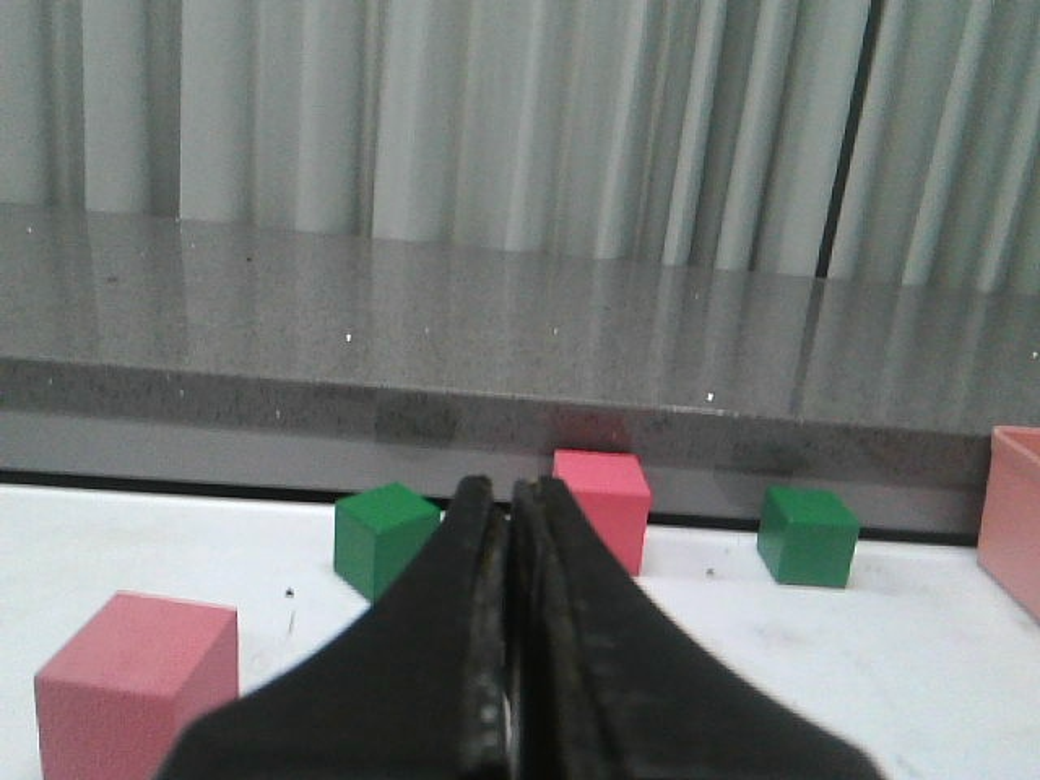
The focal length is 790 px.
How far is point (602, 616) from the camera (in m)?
0.08
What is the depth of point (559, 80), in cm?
113.3
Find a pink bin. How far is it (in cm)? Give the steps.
Pixel: (1009, 537)
Edge pixels: (1009, 426), (1009, 592)
Span in pixels = 592 - 426 = 166 px
Physical span ≈ 11.5 cm
Distance = focal length * physical span / span in pixels = 790 * 11.5 / 166 = 54.7 cm
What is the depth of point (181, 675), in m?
0.33
